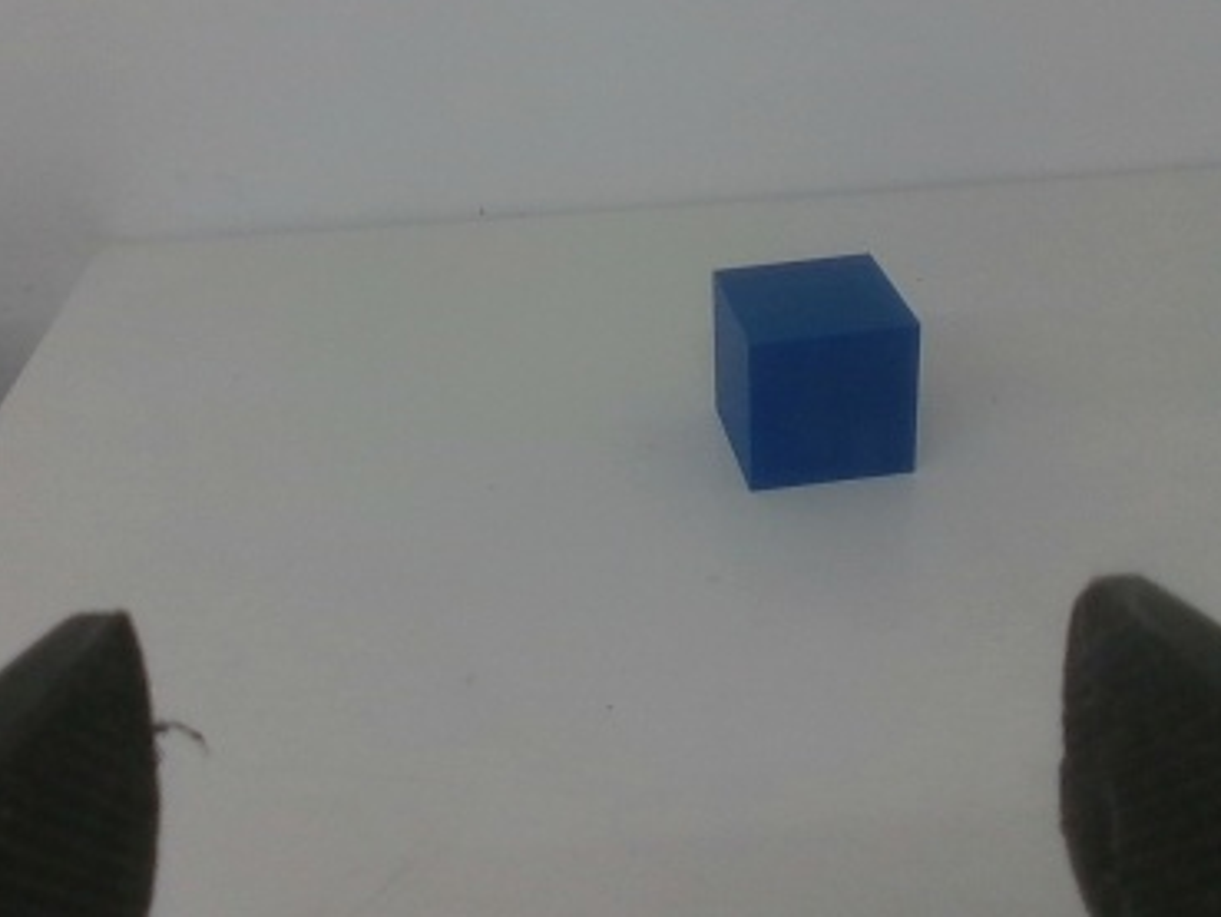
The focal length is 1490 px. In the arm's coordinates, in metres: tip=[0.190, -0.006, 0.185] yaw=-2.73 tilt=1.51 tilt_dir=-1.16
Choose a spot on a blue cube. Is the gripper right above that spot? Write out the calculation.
Blue cube: pixel (812, 372)
Going straight down, the gripper lands: below the image
Gap right in the image ≈ 0.057 m
Gap up in the image ≈ 0.282 m
Image right, in the arm's axes = (cos(yaw), sin(yaw)) = (cos(-2.73), sin(-2.73)) = (-0.916, -0.400)
Image up, in the arm's axes = (-sin(yaw), cos(yaw)) = (0.400, -0.916)
Move = gap right · image right + gap up · image up = 0.057 · (-0.916, -0.400) + 0.282 · (0.400, -0.916) = (0.061, -0.281) m
Target = tip + move = (0.190, -0.006) + (0.061, -0.281) = (0.251, -0.287) m
Distance to move = √(0.061² + (-0.281)²) = 0.288 m
Lined up (within 0.02 m)? 0.288 ≥ 0.02, so no
